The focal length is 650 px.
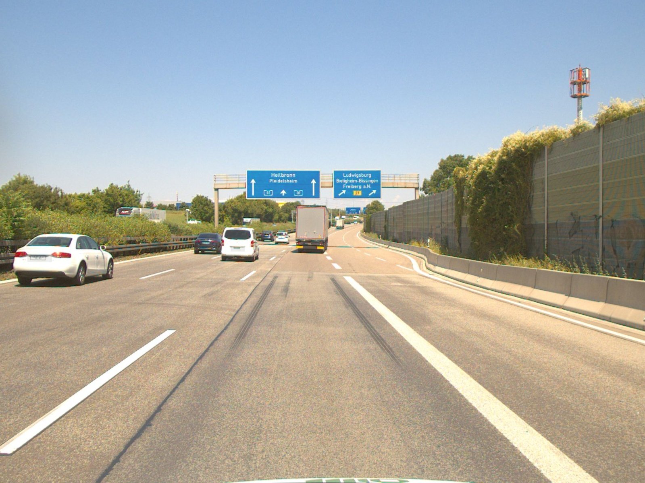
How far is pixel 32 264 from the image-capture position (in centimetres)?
1625

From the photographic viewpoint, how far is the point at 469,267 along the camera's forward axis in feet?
81.5

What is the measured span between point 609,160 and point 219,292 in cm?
1119

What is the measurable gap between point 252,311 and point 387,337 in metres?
4.27

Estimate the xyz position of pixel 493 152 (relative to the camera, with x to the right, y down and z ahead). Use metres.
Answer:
(7.01, -3.49, 26.68)

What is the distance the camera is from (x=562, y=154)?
20.9 m

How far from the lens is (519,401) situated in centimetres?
625

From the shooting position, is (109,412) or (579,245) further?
(579,245)

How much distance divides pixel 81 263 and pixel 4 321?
7280 millimetres

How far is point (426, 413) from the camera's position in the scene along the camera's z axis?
5.77 meters

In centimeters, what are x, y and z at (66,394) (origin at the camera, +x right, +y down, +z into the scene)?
(-251, 143, 639)

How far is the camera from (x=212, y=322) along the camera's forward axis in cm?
1166

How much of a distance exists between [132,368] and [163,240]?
3967cm

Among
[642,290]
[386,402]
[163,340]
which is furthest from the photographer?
[642,290]

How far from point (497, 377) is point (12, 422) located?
4.96m

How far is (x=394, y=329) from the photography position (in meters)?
11.1

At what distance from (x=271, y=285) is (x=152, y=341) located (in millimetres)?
11051

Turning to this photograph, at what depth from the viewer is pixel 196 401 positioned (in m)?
6.12

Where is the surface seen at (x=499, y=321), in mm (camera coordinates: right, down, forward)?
(3427, 1481, 12606)

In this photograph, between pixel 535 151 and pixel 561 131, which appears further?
pixel 535 151

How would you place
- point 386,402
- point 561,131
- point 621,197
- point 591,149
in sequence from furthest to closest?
point 561,131 → point 591,149 → point 621,197 → point 386,402

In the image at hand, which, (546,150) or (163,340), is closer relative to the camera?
(163,340)

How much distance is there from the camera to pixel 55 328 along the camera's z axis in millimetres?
10781
